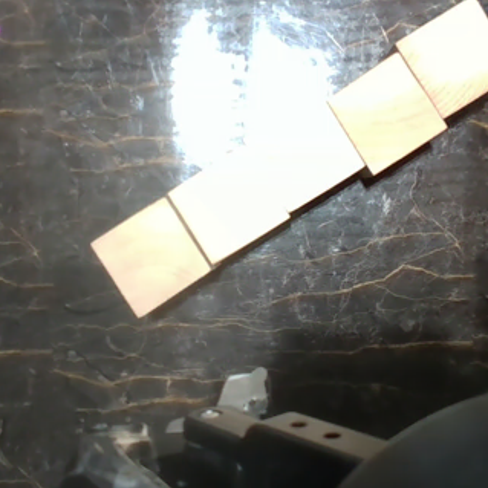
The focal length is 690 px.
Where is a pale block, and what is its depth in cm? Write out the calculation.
Position in the image: (384, 109)
Opposite edges: (360, 76), (410, 151)
Size in pixels = sqrt((410 - 360)^2 + (151 - 76)^2) = 90 px
Actual size ≈ 4.9 cm
Depth = focal length * actual size / size in pixels = 690 * 4.9 / 90 = 37.6 cm
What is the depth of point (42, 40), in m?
0.423
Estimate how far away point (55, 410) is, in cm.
42.8
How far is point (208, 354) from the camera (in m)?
0.427
